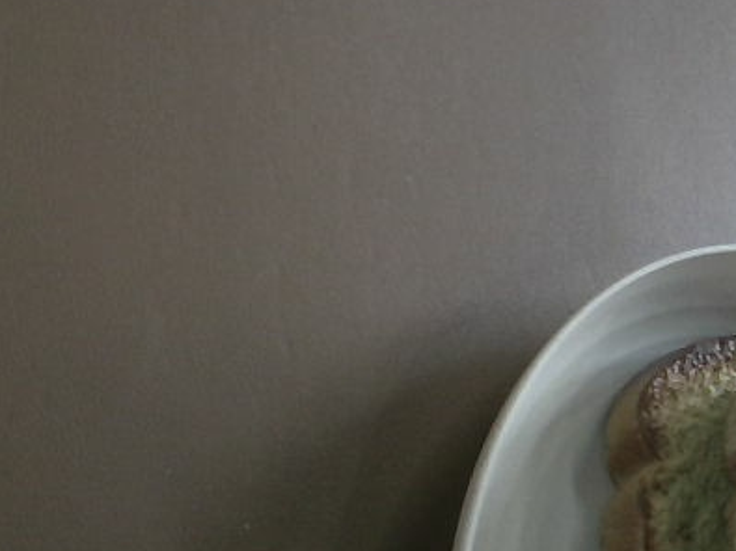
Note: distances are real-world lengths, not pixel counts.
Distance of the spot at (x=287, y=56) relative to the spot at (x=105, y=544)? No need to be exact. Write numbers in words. twelve centimetres
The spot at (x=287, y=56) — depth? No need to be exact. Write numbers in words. twenty-two centimetres
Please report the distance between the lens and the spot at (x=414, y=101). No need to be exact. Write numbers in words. twenty-three centimetres
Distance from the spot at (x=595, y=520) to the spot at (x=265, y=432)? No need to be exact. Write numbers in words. eight centimetres
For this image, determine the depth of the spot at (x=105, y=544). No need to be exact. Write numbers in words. seventeen centimetres
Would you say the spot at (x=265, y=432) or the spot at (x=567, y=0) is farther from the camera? the spot at (x=567, y=0)
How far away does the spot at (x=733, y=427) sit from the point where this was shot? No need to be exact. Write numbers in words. nineteen centimetres
